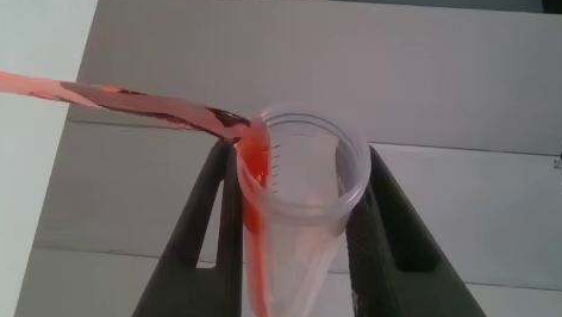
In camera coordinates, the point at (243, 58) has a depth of 45.0 inches.
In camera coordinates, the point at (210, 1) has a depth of 43.1 inches.
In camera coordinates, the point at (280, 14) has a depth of 43.4 inches.
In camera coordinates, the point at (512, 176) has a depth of 51.1 inches.
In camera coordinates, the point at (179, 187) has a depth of 44.1 inches.
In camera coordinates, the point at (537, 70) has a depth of 47.0 inches.
